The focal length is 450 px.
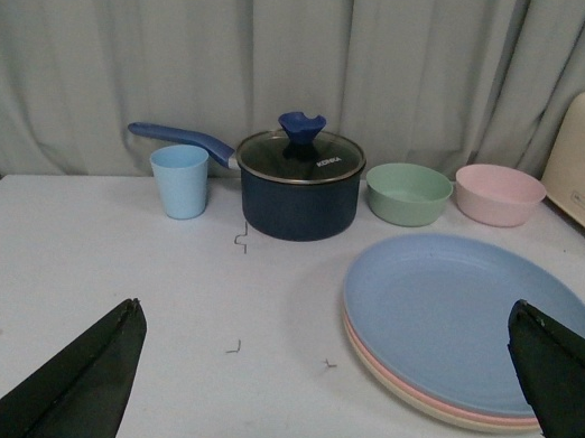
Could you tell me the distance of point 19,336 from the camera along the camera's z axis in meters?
0.424

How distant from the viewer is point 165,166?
603mm

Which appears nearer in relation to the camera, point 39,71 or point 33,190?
point 39,71

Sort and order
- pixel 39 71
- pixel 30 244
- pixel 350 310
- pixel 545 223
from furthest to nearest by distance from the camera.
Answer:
1. pixel 545 223
2. pixel 39 71
3. pixel 30 244
4. pixel 350 310

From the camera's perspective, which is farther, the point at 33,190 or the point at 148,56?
the point at 33,190

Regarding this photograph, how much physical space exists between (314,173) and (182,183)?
0.562 feet

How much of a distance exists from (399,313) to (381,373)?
0.090 meters

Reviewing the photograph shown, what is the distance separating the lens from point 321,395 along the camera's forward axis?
15.03 inches

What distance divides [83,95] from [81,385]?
2.040ft

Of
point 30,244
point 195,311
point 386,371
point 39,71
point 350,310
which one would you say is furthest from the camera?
point 39,71

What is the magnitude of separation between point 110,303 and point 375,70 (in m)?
0.439

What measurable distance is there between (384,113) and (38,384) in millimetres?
619

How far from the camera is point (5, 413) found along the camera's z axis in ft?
0.213

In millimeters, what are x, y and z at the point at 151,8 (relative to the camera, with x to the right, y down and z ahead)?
(-175, -262, 541)

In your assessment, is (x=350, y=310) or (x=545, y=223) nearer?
(x=350, y=310)

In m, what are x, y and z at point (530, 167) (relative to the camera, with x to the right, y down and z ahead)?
(0.376, -0.082, 0.714)

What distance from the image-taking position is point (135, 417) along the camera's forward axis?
359 mm

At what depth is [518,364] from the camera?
9.9 centimetres

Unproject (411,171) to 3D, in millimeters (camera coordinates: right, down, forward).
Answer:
(179, -71, 677)

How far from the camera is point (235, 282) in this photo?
502mm

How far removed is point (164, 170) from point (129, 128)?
13.1 centimetres

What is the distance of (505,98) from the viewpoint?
644 millimetres

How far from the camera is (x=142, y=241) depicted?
22.19 inches
